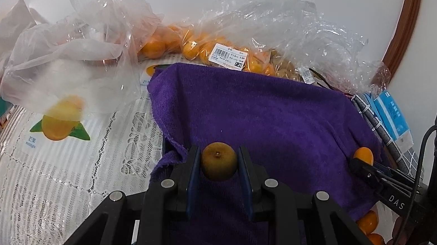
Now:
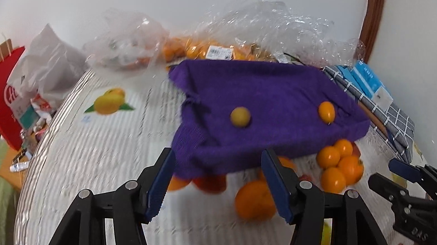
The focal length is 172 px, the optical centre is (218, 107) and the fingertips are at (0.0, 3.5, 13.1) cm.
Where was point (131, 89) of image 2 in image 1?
[92, 102]
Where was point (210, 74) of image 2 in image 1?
[212, 90]
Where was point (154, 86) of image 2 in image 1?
[123, 100]
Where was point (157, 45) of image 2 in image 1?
[129, 38]
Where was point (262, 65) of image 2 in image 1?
[284, 86]
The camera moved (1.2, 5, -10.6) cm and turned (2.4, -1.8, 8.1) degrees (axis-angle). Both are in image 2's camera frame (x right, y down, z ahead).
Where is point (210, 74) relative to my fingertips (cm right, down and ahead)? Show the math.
In image 1: (212, 90)
Lens distortion: small
With the camera's turn undone = (212, 90) rotated by (-2.4, 1.8, -8.1) degrees = (216, 98)
Parallax in y = 98 - 74 = 24 px
Pixels from centre = 98 - 107 = -9 px
Depth = (focal length * move down - pixels from centre * move ahead) / parallax = (172 * 5 - (-9) * (-10.6)) / 24 = (860 - 95.4) / 24 = 764.6 / 24 = 31.9 cm
Right of the camera = (x - centre x) * depth / focal length = (210 - 218) * 31.9 / 172 = -1.5 cm
Down from the camera = (y - centre y) * depth / focal length = (74 - 107) * 31.9 / 172 = -6.1 cm
From the fingertips = (right, down, depth) - fingertips = (-1.5, -6.1, 31.9) - (0.0, 3.5, 13.1) = (-1.5, -9.6, 18.8) cm
Would the fingertips close on that exact spot? no
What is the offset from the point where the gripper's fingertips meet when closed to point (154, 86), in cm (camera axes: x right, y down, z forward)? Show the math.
In image 1: (123, 100)
Lens distortion: significant, but it mostly cancels in the depth
With the camera's turn undone = (123, 100) rotated by (-2.4, 1.8, -8.1) degrees = (130, 120)
Parallax in y = 120 - 86 = 34 px
Pixels from centre = 120 - 107 = 13 px
Depth = (focal length * move down - pixels from centre * move ahead) / parallax = (172 * 5 - 13 * (-10.6)) / 34 = (860 - (-137.8)) / 34 = 997.8 / 34 = 29.3 cm
Right of the camera ≈ -11.7 cm
Down from the camera ≈ -3.8 cm
From the fingertips = (right, down, depth) - fingertips = (-11.7, -3.8, 29.3) - (0.0, 3.5, 13.1) = (-11.7, -7.3, 16.2) cm
Would the fingertips close on that exact spot? no
